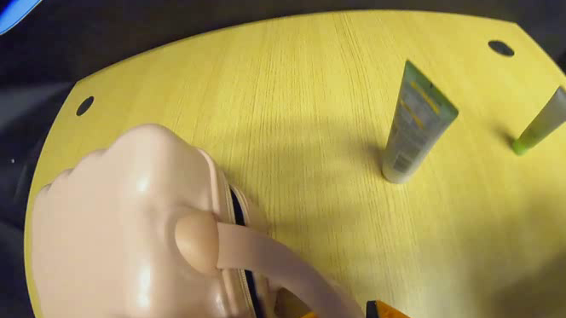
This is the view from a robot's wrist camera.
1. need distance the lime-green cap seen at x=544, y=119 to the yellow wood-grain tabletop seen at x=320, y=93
28cm
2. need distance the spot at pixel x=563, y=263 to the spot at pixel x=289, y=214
34cm
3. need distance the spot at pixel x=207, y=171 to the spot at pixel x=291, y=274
8cm
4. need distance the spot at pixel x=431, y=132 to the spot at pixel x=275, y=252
13cm
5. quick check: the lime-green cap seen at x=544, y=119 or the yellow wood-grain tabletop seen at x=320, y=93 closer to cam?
The lime-green cap
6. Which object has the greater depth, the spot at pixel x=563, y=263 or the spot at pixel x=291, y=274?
The spot at pixel x=563, y=263
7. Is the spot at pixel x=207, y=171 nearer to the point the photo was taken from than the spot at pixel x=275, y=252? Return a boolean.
False
